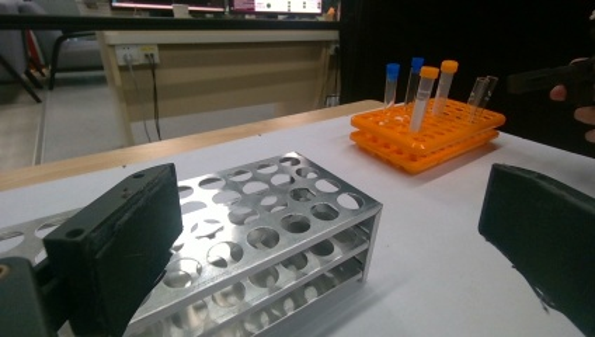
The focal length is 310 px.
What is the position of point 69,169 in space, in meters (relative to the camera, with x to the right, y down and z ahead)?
(-0.308, 0.001, 0.408)

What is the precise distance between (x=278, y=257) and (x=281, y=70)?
1.78m

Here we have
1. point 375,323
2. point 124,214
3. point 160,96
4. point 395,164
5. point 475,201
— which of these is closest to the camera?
point 124,214

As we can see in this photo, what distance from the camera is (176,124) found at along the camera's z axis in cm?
163.2

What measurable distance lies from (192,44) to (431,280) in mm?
1545

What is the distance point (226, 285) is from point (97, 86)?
3.96m

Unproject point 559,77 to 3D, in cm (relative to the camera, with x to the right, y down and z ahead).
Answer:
(30.9, -10.7, 35.6)

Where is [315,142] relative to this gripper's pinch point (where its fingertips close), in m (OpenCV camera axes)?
(0.018, -0.043, 0.370)

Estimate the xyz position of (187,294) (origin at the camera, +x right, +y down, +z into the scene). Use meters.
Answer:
(-0.051, 0.059, 0.141)

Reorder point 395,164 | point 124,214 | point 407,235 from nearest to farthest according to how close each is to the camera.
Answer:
1. point 124,214
2. point 407,235
3. point 395,164

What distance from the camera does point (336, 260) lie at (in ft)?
0.67

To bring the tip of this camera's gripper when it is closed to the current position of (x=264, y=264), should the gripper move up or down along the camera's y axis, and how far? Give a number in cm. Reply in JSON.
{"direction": "down", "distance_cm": 4.9}

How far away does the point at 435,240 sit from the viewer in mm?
290

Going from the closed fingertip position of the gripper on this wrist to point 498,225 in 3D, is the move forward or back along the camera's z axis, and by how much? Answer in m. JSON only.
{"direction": "back", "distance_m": 0.024}

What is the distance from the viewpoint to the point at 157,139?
1574 millimetres

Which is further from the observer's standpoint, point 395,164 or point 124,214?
point 395,164

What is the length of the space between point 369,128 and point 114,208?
0.39m

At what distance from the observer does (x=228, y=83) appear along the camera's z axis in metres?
1.68

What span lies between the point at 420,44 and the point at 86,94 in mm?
3162

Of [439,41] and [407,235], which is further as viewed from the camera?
[439,41]

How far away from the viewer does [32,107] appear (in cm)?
261.5

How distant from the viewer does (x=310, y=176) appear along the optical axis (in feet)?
0.84

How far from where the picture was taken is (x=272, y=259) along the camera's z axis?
6.43 inches

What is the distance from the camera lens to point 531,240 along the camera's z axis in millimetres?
77

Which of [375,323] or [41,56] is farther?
[41,56]

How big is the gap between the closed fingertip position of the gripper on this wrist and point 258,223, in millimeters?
85

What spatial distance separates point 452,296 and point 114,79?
1.57 m
